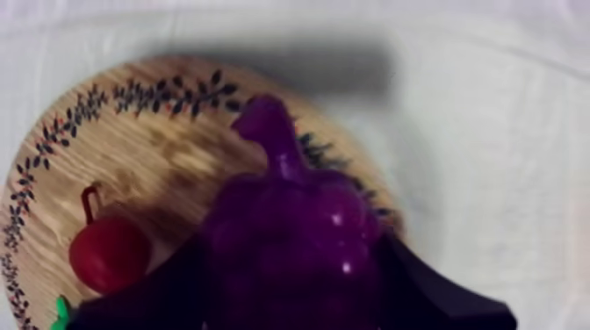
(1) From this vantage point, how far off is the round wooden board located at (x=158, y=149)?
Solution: About 18.2 cm.
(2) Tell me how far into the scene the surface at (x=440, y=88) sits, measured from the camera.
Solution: I'd estimate 19.4 cm.
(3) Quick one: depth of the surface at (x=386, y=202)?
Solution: It's about 18.4 cm away.
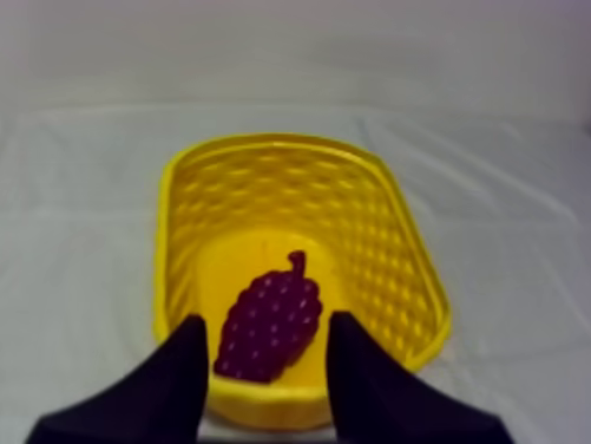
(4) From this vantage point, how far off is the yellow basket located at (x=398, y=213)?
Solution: About 35.0 cm.
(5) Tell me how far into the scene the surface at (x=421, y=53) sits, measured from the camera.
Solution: I'd estimate 58.0 cm.
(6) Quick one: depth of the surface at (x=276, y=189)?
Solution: It's about 41.0 cm away.
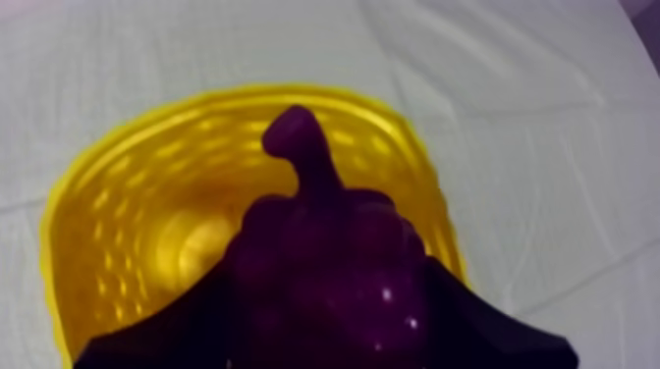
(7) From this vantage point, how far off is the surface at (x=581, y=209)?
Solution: About 31.9 cm.
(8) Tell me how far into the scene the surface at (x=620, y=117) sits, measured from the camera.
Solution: I'd estimate 37.1 cm.
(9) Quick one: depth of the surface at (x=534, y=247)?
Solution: It's about 29.6 cm away.
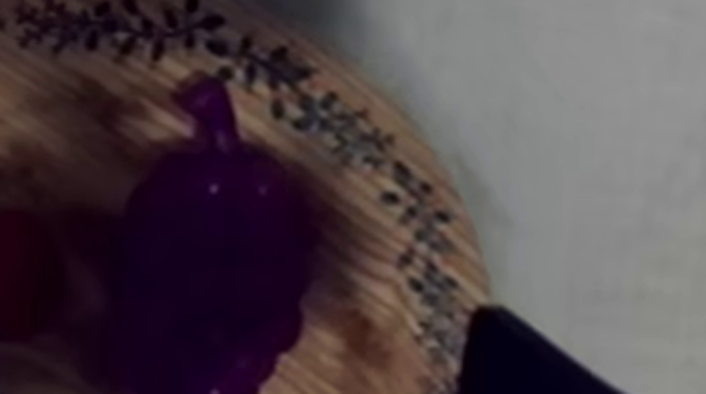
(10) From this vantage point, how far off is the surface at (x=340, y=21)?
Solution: About 28.6 cm.
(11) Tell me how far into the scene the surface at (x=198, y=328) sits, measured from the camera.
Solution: I'd estimate 23.1 cm.
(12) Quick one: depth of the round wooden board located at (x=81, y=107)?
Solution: It's about 26.5 cm away.
